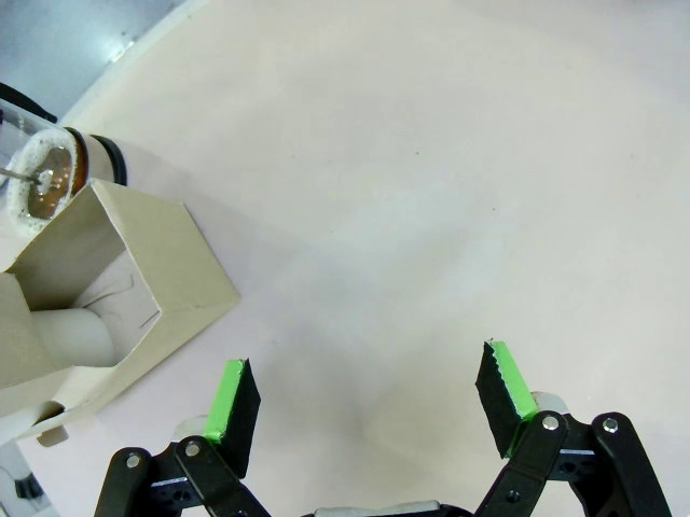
(1) which is deeper the point at (219, 40) or the point at (404, 429)
(A) the point at (219, 40) (B) the point at (404, 429)
Solution: (A)
(2) Work out how far the brown cardboard carrier at (128, 284) is from the camera's viewpoint.
(A) 39.9 cm (B) 26.6 cm (C) 59.8 cm (D) 89.6 cm
Solution: (B)
(3) please estimate depth for the point at (142, 141)
(A) 57.5 cm (B) 27.1 cm
Solution: (B)
(4) 9.5 cm: is the point at (83, 173) farther than that from the camera?
(A) Yes (B) No
Solution: (A)
